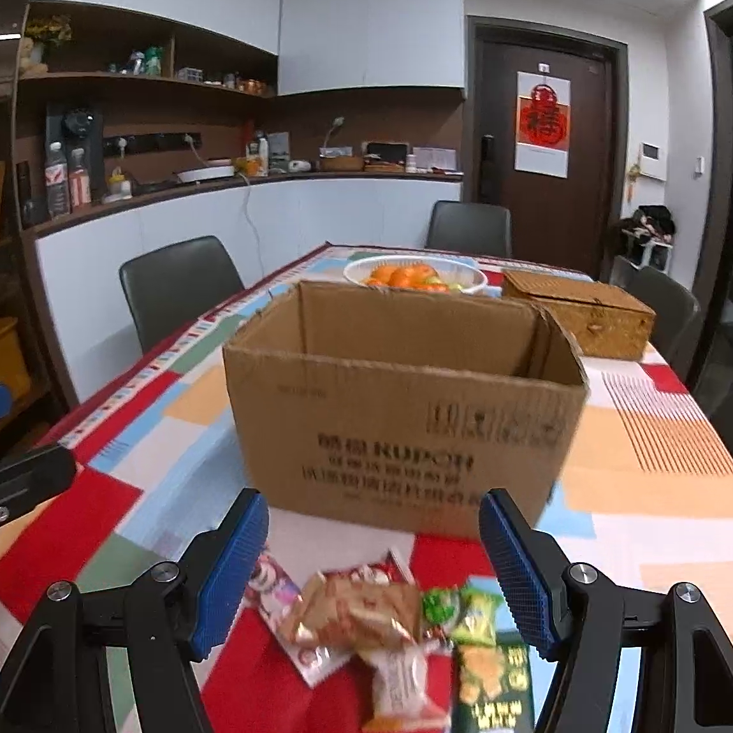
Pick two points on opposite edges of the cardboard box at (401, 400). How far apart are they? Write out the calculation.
Real size: about 20.2 cm
Edges: (388, 528), (414, 292)
Size in pixels = sqrt((414 - 388)^2 + (528 - 292)^2) = 237 px
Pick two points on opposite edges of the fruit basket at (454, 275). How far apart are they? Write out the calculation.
Real size: about 26.1 cm
Edges: (346, 266), (485, 277)
Size in pixels = sqrt((485 - 346)^2 + (277 - 266)^2) = 139 px
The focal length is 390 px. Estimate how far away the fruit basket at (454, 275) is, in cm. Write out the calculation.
Depth = focal length * real size / size in pixels = 390 * 26.1 / 139 = 73.2 cm
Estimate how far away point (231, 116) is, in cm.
178.2
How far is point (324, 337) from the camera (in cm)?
38.0
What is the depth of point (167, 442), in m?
0.384
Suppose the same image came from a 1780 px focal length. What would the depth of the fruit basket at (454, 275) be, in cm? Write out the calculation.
Depth = focal length * real size / size in pixels = 1780 * 26.1 / 139 = 334.2 cm
